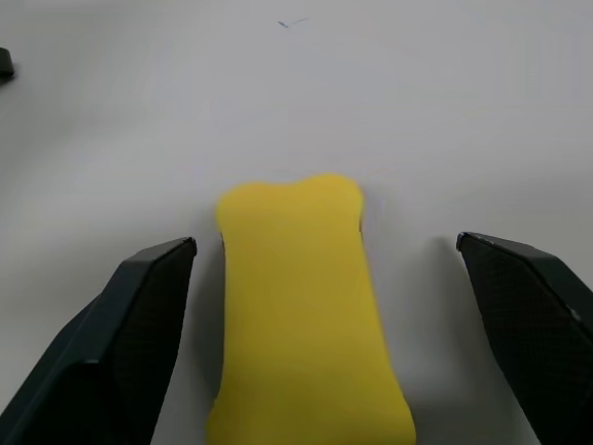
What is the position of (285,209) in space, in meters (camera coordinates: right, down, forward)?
(-0.003, -0.003, 0.107)

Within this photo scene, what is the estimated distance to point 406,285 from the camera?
10.9 centimetres

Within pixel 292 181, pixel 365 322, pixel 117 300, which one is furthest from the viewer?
pixel 292 181

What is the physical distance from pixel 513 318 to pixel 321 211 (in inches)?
1.94

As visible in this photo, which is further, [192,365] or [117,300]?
[192,365]

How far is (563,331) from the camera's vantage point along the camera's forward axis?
6.6 cm

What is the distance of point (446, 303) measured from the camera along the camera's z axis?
0.347 feet

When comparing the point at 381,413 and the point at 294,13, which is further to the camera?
the point at 294,13

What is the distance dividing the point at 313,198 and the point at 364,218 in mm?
19

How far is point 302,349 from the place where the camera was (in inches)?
3.45

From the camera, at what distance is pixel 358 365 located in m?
0.09

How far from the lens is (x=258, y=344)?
8.9 cm

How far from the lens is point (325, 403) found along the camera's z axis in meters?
0.08

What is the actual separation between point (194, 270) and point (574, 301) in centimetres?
8.8

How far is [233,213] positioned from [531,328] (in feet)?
0.23

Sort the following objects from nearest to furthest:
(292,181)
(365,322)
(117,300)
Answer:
(117,300) → (365,322) → (292,181)

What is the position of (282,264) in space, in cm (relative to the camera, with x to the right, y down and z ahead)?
(-0.3, 1.0, 9.8)

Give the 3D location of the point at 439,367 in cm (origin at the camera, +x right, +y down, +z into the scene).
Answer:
(3.4, 3.5, 9.8)

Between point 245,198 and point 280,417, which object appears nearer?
point 280,417

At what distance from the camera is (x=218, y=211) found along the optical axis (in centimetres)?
10.8

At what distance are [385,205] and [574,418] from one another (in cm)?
6.9

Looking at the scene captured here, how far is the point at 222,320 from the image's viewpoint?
0.352 feet
